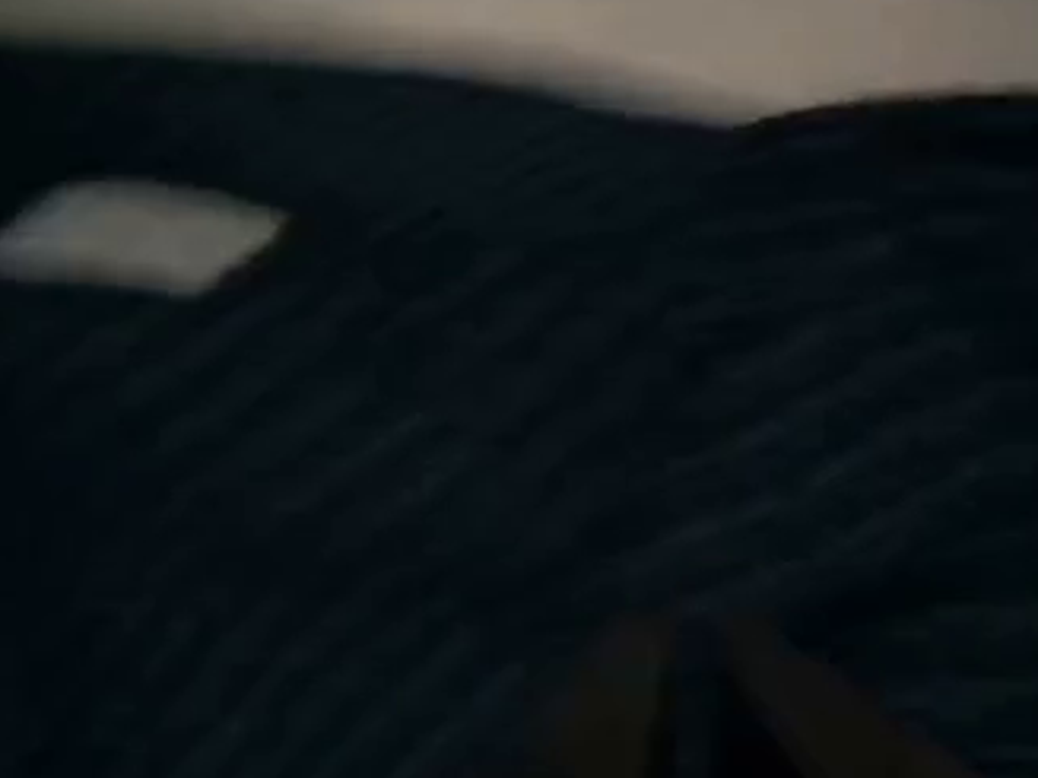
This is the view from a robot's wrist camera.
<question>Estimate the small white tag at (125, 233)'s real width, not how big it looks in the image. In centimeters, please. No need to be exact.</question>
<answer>3cm.</answer>
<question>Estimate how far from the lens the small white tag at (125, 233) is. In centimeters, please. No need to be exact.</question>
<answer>31cm.</answer>
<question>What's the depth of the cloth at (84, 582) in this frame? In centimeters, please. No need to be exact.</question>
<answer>30cm.</answer>
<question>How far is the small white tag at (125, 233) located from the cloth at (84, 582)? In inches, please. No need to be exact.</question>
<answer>4in.</answer>
